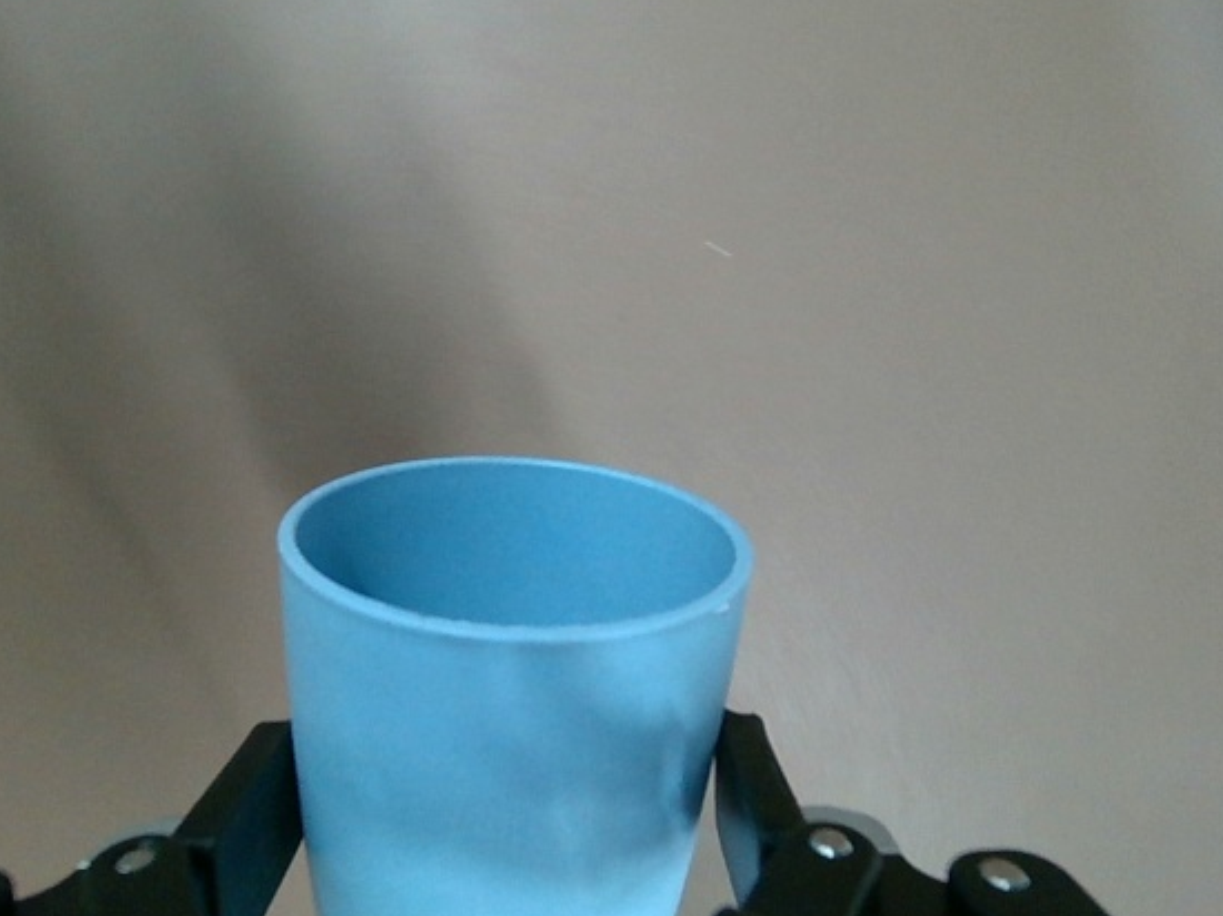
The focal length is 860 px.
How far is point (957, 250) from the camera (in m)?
0.318
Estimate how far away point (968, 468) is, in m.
0.320
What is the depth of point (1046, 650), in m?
0.320
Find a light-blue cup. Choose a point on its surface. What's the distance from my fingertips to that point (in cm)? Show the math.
Where the fingertips would meet: at (509, 750), depth: about 16.4 cm
Light-blue cup: at (528, 761), depth: about 12.0 cm
Ahead = object depth - fingertip depth = 12.0 - 16.4 = -4.4 cm
Right of the fingertips: about 0.6 cm
Down from the fingertips: about -1.4 cm
Straight-line distance = sqrt(ahead^2 + right^2 + down^2) = sqrt((-4.4)^2 + 0.6^2 + (-1.4)^2) = 4.7 cm
